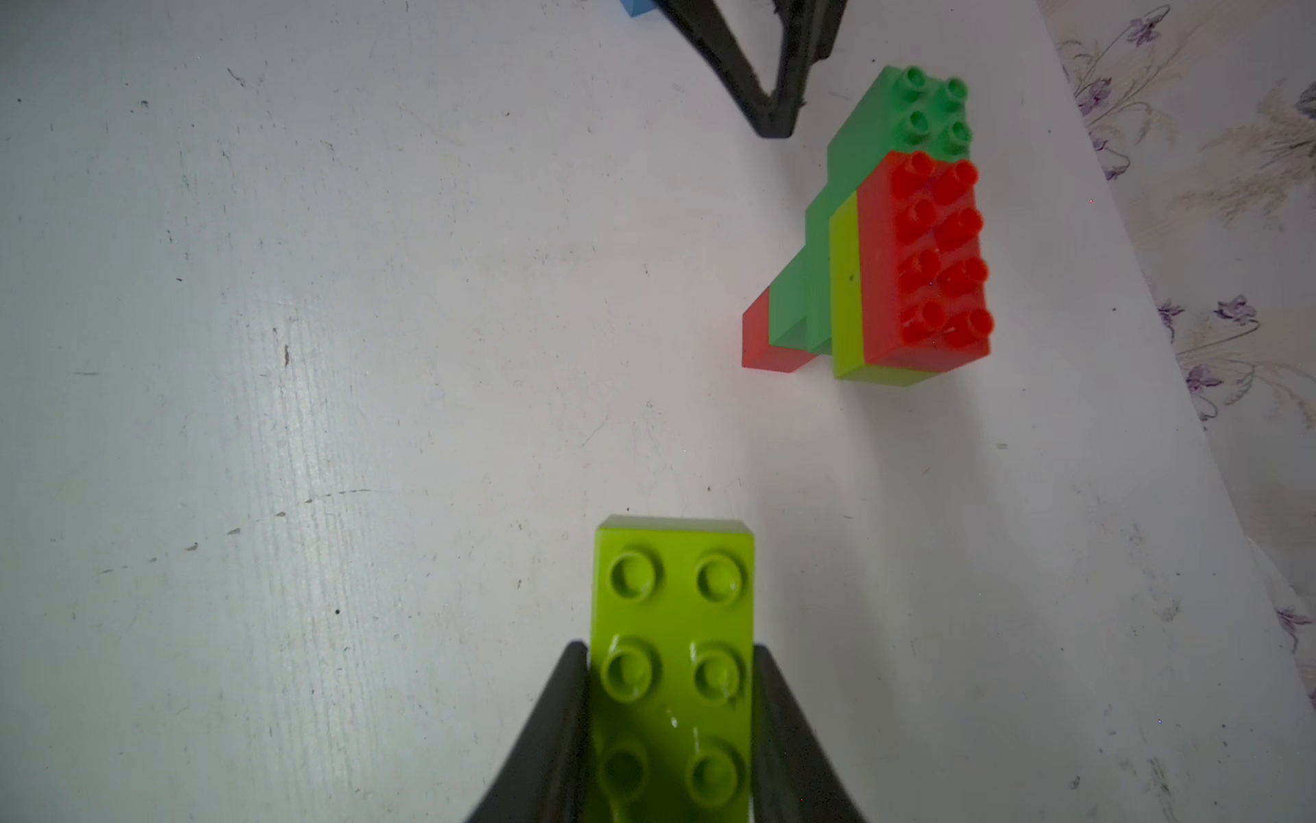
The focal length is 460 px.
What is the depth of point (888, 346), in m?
0.15
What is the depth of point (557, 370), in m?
0.25
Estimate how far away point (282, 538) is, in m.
0.21
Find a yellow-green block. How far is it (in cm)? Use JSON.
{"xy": [674, 570], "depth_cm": 8.8}
